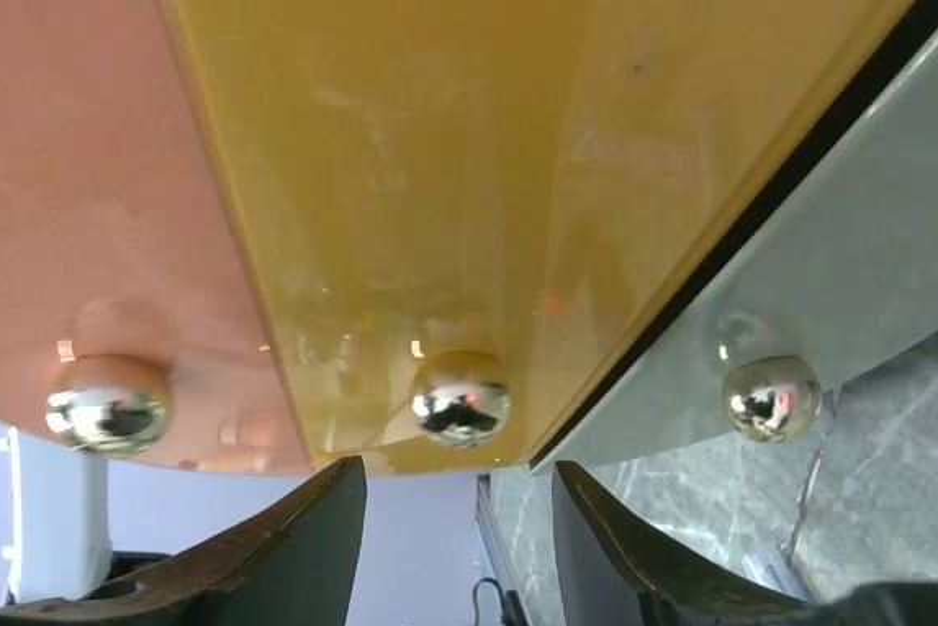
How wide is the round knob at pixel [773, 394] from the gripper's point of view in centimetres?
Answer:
2.2 cm
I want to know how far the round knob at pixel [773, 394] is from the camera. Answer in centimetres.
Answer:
15.3 cm
